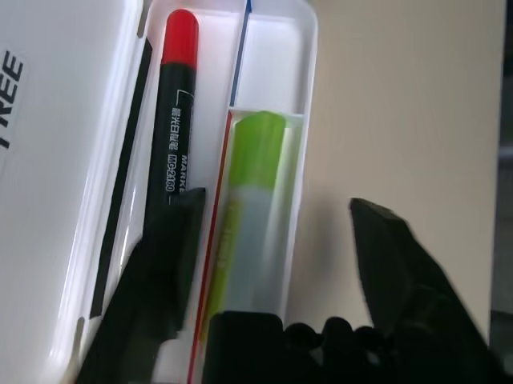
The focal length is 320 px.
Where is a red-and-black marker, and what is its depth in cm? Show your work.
Position in the image: (177, 82)
Opposite edges: (155, 118), (190, 122)
Apparent size = √((190 - 155)² + (122 - 118)²) = 35 px
Actual size ≈ 1.7 cm
Distance from the camera = focal length · actual size / apparent size = 320 · 1.7 / 35 = 15.5 cm
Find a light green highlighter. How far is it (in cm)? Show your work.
Position in the image: (259, 132)
Opposite edges: (223, 218), (267, 225)
Apparent size = √((267 - 223)² + (225 - 218)²) = 45 px
Actual size ≈ 2.0 cm
Distance from the camera = focal length · actual size / apparent size = 320 · 2.0 / 45 = 14.2 cm
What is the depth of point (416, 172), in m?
0.153
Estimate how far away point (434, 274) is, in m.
0.075
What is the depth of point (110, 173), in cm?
14.8
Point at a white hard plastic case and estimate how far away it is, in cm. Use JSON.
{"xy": [77, 48], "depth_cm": 13.2}
